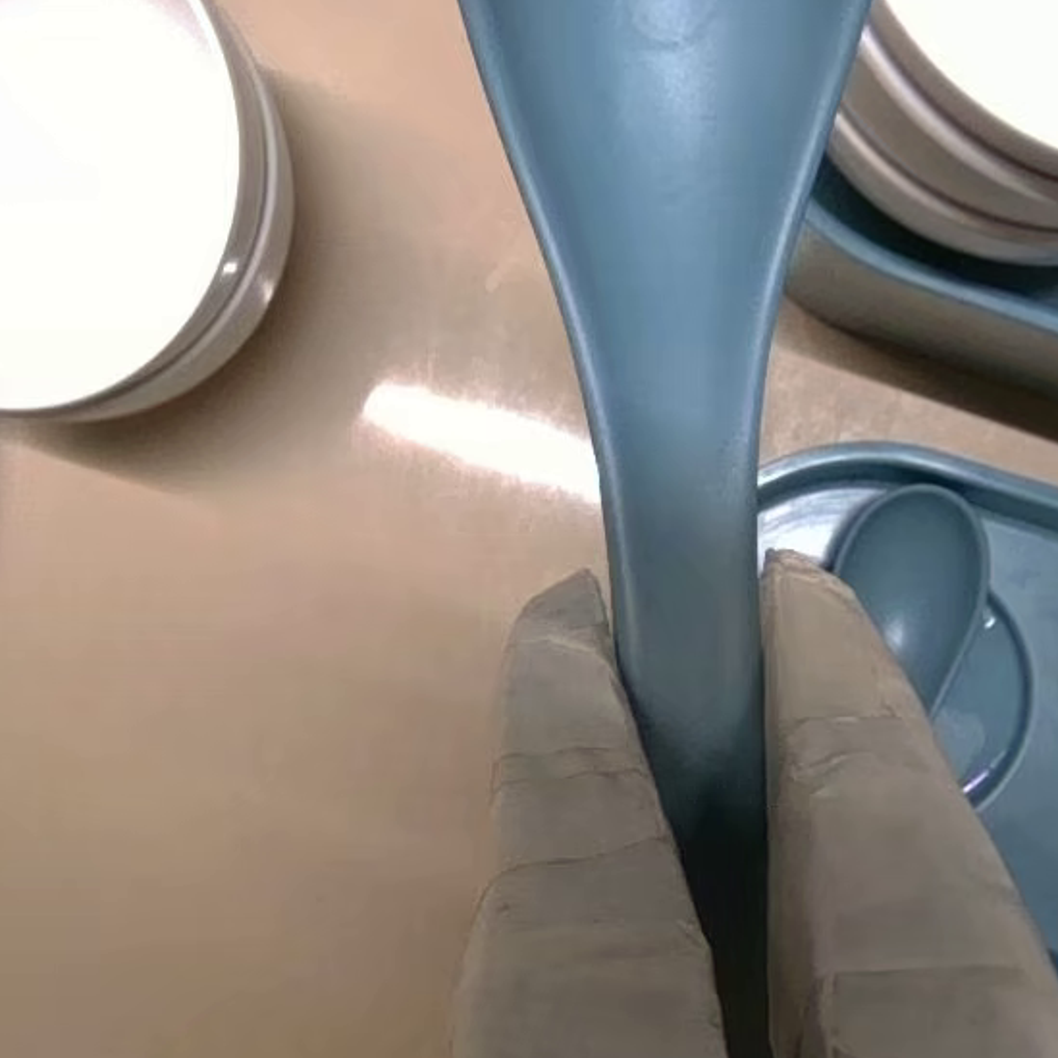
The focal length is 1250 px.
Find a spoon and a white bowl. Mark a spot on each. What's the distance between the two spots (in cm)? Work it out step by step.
Spoon: at (914, 538), depth ~ 29.6 cm
White bowl: at (6, 137), depth ~ 29.8 cm
Offset in the image plane ~ 23.9 cm
Depth offset = 29.8 - 29.6 = 0.2 cm
Distance = sqrt(offset in the image plane**2 + depth offset**2) = sqrt(23.9**2 + 0.2**2) = 23.9 cm
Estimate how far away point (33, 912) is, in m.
0.37
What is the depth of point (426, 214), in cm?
34.5
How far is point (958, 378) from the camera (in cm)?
34.3
